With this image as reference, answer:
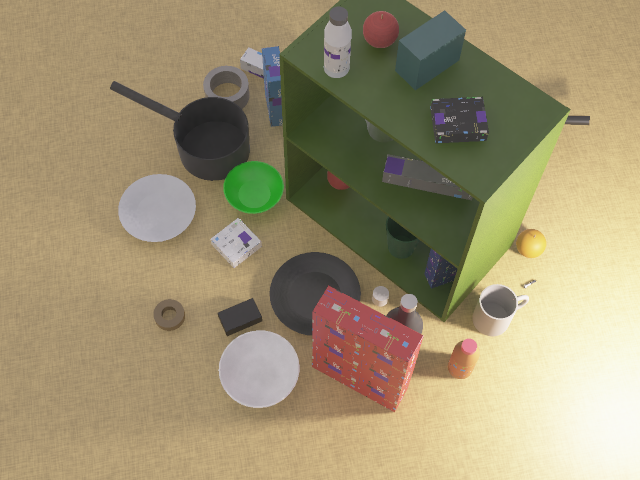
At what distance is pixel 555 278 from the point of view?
2052 mm

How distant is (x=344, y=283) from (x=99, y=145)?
2.210 feet

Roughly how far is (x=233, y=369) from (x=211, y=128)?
606 mm

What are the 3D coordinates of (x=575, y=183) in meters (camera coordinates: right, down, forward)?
(0.591, -0.131, 2.161)

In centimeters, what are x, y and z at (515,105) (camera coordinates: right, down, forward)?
(33.8, -23.3, 161.8)

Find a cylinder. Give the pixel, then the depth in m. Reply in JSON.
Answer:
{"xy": [380, 296], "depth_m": 1.995}

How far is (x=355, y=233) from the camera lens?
6.848 feet

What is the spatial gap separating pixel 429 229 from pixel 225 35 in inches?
33.88

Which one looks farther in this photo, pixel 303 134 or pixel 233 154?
pixel 233 154

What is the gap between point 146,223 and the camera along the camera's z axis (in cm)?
210.0

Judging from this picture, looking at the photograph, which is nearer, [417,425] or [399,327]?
[399,327]

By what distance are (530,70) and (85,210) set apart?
3.685 feet

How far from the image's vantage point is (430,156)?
1570 millimetres

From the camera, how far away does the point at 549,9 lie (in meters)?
2.39

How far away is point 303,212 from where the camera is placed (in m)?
2.12

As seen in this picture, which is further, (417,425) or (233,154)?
(233,154)

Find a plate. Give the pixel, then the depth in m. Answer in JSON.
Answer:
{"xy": [156, 208], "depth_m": 2.117}

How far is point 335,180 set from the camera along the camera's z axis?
2094 mm

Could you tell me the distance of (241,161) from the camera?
7.028 ft
